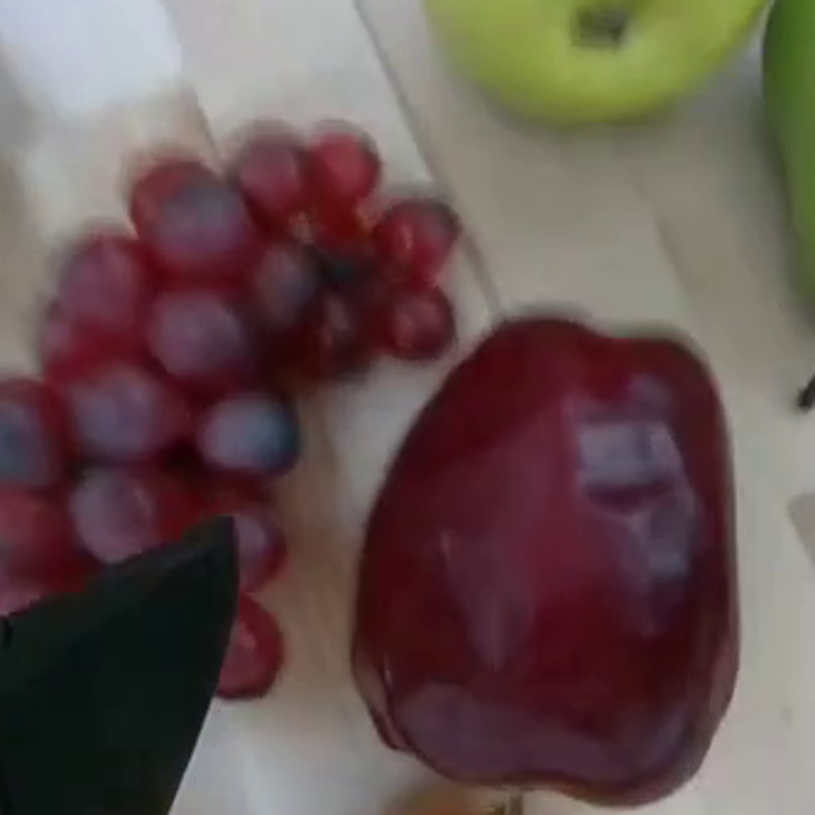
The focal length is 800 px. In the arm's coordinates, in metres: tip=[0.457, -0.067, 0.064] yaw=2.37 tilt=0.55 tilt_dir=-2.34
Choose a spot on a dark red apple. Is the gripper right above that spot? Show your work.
Dark red apple: pixel (551, 576)
Going straight down, the gripper lands at: (532, 554)
Error right in the image: about 0.003 m
Error up in the image: about -0.003 m
Image right, in the arm's axes = (cos(yaw), sin(yaw)) = (cos(2.37), sin(2.37)) = (-0.717, 0.697)
Image up, in the arm's axes = (-sin(yaw), cos(yaw)) = (-0.697, -0.717)
Move = error right * image right + error up * image up = 0.003 * (-0.717, 0.697) + (-0.003) * (-0.697, -0.717) = (0.000, 0.004) m
New position = tip + move = (0.457, -0.067) + (0.000, 0.004) = (0.457, -0.063) m
Distance to move = sqrt(0.000^2 + 0.004^2) = 0.004 m
Lined up (within 0.02 m)? 0.004 < 0.02, so yes
